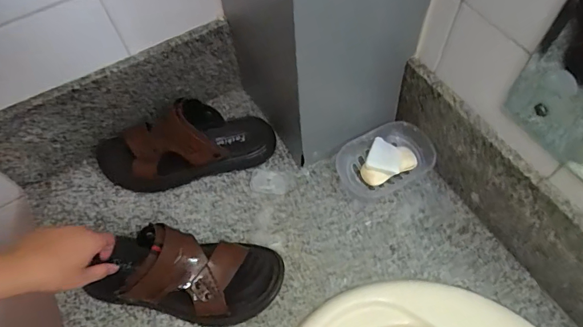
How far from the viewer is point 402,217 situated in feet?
2.064

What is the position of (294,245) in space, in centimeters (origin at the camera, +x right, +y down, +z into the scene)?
(0.5, 12.4, 61.4)

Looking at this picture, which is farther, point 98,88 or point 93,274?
point 98,88

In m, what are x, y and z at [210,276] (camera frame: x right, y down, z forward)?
(-0.106, 0.146, 0.530)

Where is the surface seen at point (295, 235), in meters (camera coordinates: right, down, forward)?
(0.006, 0.110, 0.623)

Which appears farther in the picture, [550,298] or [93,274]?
[550,298]

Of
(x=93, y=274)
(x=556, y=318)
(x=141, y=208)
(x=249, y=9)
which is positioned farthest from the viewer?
(x=249, y=9)

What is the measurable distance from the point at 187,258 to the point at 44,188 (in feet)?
1.041

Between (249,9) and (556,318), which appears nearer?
(556,318)

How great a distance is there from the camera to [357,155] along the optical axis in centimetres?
64.5

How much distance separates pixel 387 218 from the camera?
630mm

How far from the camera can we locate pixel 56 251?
1.483ft

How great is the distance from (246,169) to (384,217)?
235mm

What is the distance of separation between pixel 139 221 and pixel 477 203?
52.0 centimetres

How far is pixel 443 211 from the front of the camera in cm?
63.4

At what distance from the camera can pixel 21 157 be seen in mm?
622

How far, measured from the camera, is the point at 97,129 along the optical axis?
2.181ft

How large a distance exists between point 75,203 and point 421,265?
546 mm

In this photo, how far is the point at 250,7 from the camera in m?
0.706

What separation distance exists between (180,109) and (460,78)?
0.464m

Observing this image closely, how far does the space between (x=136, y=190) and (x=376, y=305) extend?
41.3 centimetres

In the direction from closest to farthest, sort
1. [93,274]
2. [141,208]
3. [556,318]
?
[93,274]
[556,318]
[141,208]

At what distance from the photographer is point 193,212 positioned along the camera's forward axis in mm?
643
